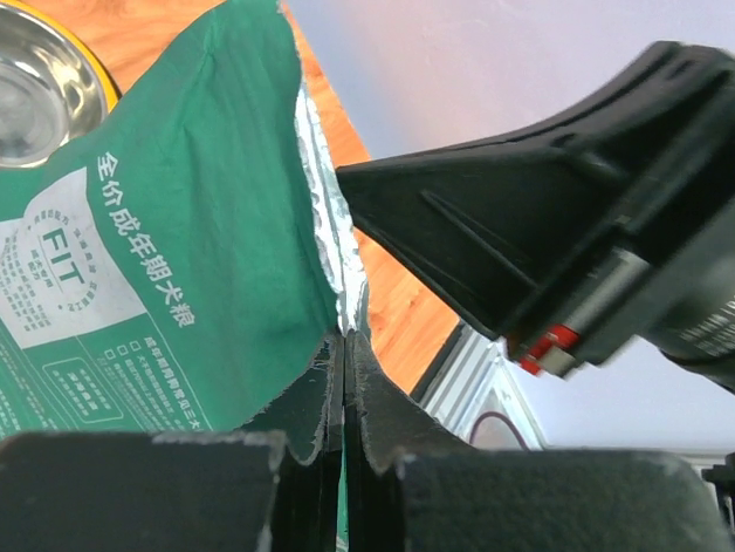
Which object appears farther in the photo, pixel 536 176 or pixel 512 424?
pixel 512 424

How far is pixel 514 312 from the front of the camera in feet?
0.55

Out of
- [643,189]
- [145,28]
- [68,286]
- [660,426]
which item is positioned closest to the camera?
[643,189]

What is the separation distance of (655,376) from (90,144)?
79.1 cm

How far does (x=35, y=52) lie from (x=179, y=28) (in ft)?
0.58

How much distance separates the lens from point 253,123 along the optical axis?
0.475 feet

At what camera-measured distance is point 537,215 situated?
6.23 inches

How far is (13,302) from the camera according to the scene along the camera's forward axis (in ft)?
0.62

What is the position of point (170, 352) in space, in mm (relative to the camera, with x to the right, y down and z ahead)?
(-67, 26, 169)

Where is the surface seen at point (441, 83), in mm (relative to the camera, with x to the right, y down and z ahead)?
(97, -252, 671)

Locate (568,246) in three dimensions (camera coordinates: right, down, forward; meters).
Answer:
(0.061, -0.009, 0.157)

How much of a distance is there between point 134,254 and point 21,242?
5.6cm

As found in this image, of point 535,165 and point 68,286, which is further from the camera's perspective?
point 68,286

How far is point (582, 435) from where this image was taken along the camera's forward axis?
0.86 metres

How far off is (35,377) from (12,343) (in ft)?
0.06

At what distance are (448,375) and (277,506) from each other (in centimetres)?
74.8

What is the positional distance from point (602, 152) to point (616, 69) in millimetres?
513

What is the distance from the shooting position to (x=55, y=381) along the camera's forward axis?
19.3 cm

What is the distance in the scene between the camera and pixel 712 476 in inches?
16.53

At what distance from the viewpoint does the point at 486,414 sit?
80.2 cm

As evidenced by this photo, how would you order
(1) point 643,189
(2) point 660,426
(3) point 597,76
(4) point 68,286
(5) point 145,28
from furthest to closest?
(2) point 660,426 > (3) point 597,76 > (5) point 145,28 > (4) point 68,286 > (1) point 643,189

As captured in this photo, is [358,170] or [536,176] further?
[358,170]

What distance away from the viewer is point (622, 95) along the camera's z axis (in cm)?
16.0
